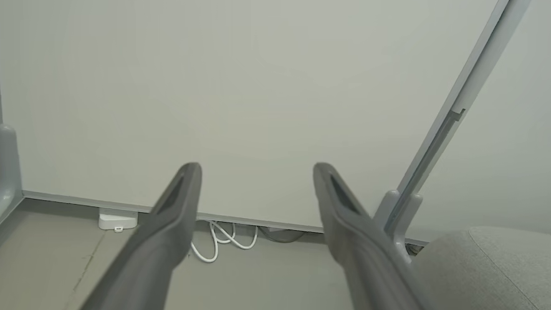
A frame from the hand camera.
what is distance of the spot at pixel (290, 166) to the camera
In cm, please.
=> Approximately 77.3 cm.
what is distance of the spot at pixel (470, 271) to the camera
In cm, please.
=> Approximately 52.3 cm.
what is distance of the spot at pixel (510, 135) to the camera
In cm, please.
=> Approximately 81.7 cm.
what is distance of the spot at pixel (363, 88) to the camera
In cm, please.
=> Approximately 69.8 cm.
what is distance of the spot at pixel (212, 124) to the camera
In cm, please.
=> Approximately 68.7 cm.
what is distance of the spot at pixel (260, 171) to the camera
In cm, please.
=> Approximately 76.8 cm.
